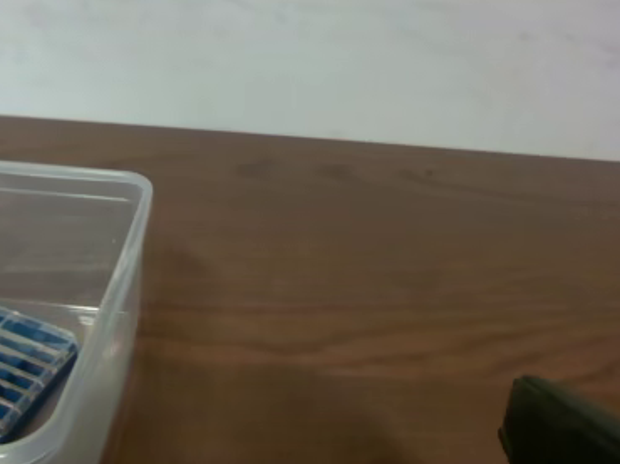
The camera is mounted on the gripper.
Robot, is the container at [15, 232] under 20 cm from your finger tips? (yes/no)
No.
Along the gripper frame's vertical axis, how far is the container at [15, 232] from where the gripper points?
Down by 7.2 cm.
